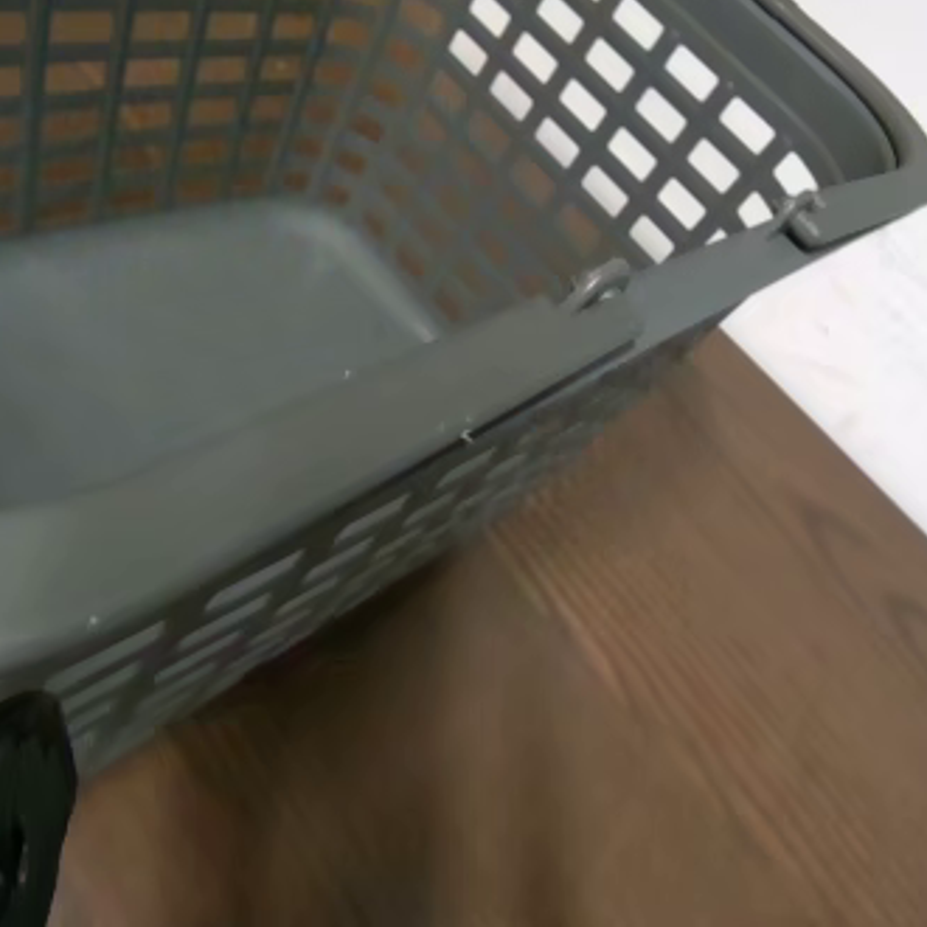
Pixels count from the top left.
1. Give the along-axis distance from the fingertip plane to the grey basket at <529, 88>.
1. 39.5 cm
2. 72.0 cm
1
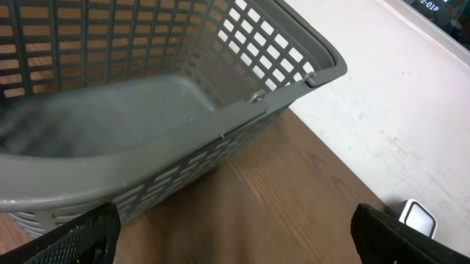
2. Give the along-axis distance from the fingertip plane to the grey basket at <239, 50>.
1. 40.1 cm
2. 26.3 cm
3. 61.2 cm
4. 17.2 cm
1
